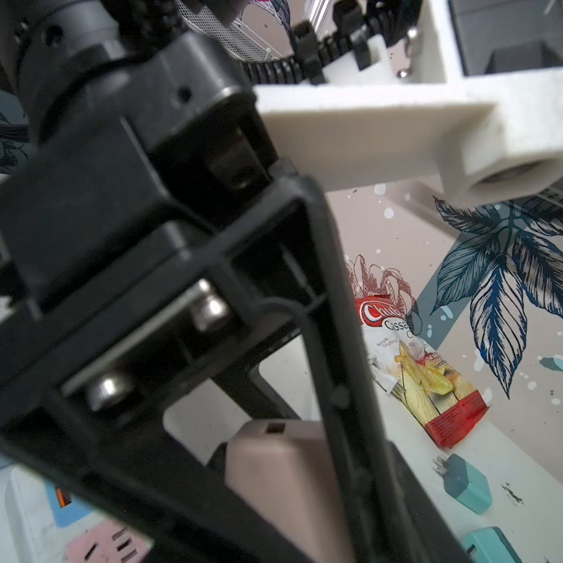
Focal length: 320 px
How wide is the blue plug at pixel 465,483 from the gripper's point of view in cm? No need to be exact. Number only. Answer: 4
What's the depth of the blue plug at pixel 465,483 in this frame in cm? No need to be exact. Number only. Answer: 36
